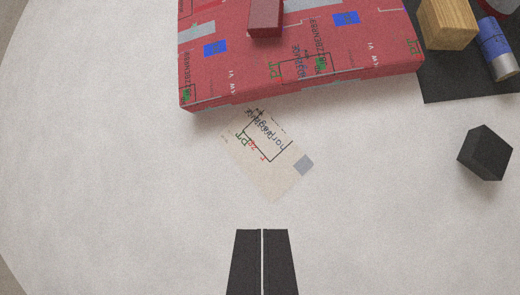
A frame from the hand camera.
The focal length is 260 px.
Question: Tell me how to nudge the arm so it's aiming right at the book.
1) right 2.7 cm; down 9.0 cm
2) left 2.7 cm; down 9.0 cm
3) right 2.7 cm; up 9.0 cm
4) left 2.7 cm; up 9.0 cm
Answer: 3) right 2.7 cm; up 9.0 cm

Question: If you want to line up with the block located at (485, 153), is it a left or a right move?
1) right
2) left
Answer: 1) right

Question: Does the cube located at (446, 24) lie closer than 55 cm to the tips of the claw?
1) No
2) Yes
Answer: 2) Yes

Question: Which way, and how far, should the hand shift sideways to be centered on the block located at (265, 18)?
Answer: right 0.4 cm

